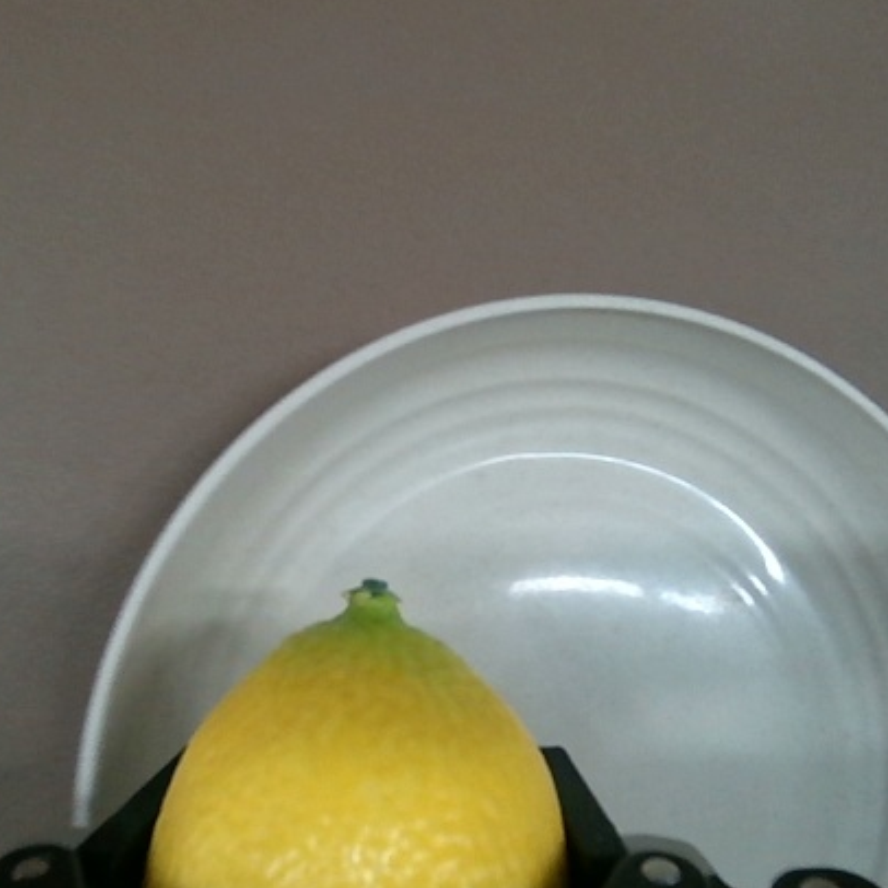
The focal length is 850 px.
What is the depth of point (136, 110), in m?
0.18
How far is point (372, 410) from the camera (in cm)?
17.0
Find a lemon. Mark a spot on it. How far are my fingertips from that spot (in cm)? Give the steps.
Where the fingertips would meet: at (375, 804), depth ≈ 16.4 cm
Lemon: at (355, 812), depth ≈ 10.4 cm
Forward = object depth - fingertip depth = 10.4 - 16.4 = -6.0 cm
Right of the fingertips ≈ 0.1 cm
Down from the fingertips ≈ -2.2 cm
Straight-line distance = √(forward² + right² + down²) = √((-6.0)² + 0.1² + (-2.2)²) = 6.4 cm
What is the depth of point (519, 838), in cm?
11.1
